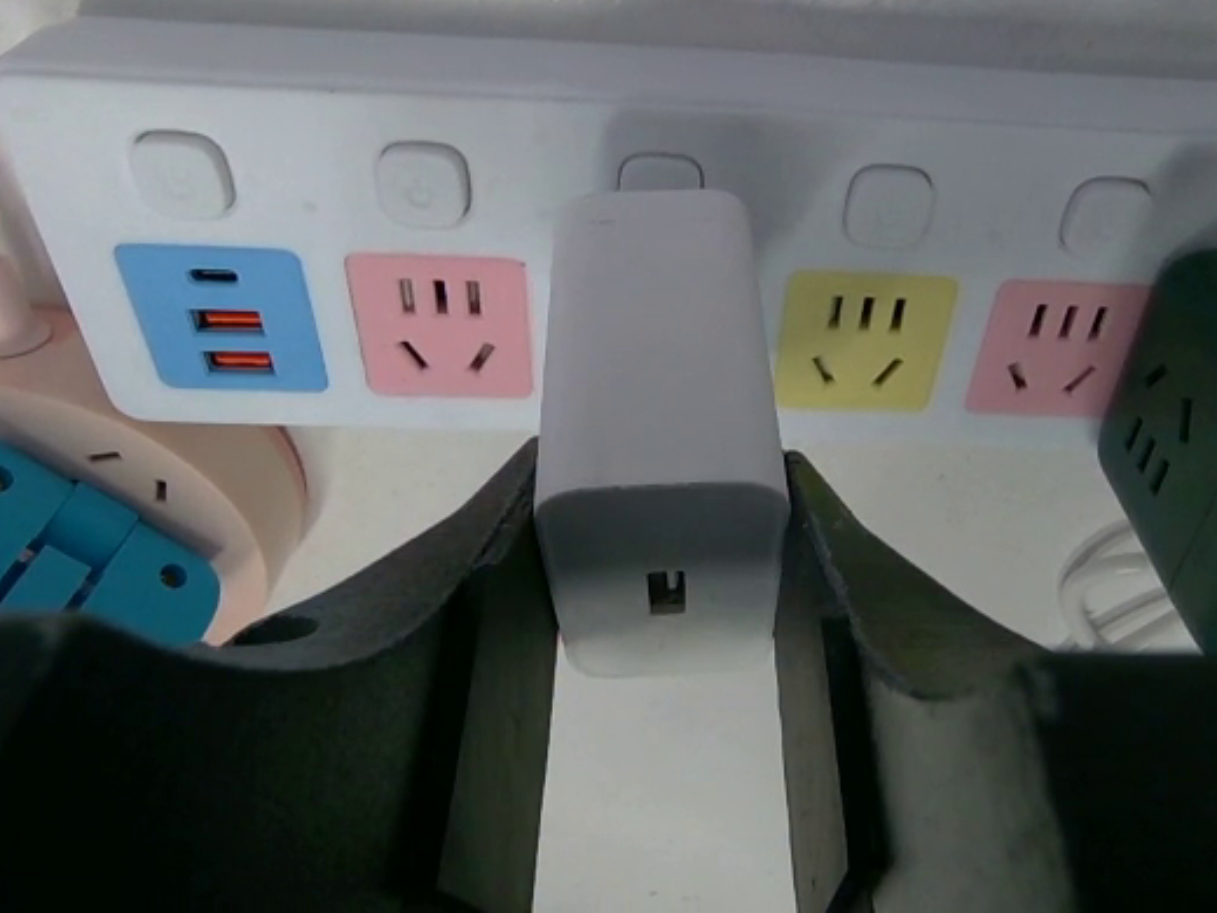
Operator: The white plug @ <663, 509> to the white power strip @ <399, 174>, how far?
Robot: Approximately 8.3cm
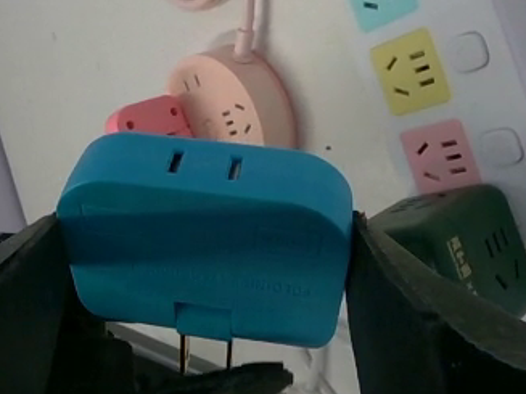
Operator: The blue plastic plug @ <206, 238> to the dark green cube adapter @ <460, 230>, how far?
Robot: Approximately 14.3cm
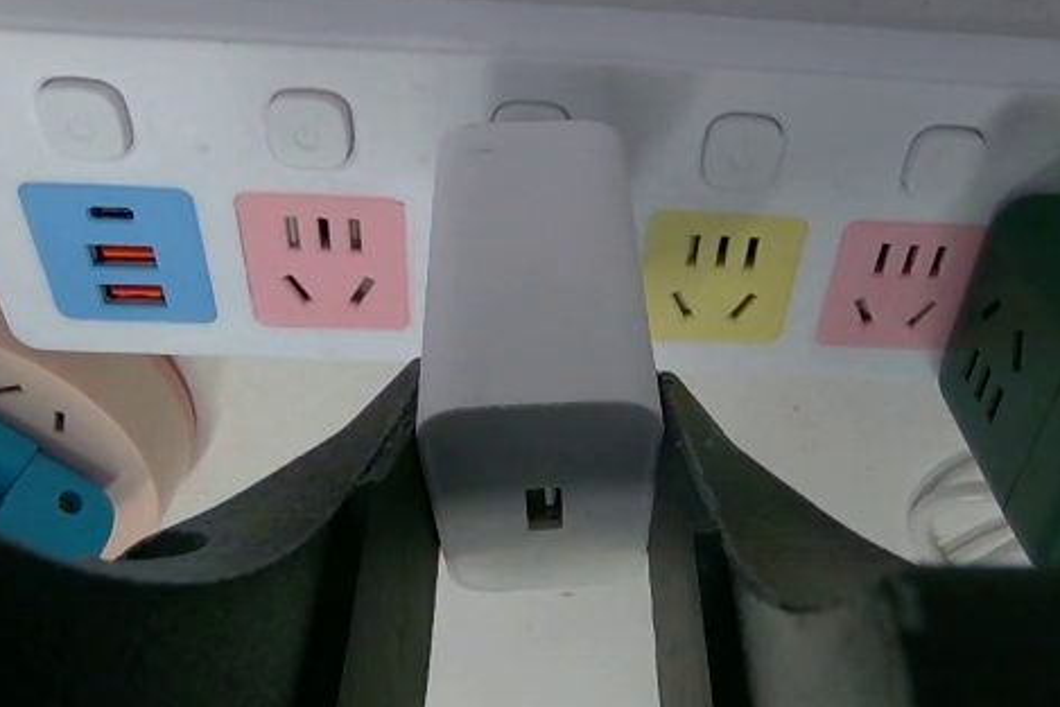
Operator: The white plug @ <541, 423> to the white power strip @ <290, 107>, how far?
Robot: Approximately 8.6cm
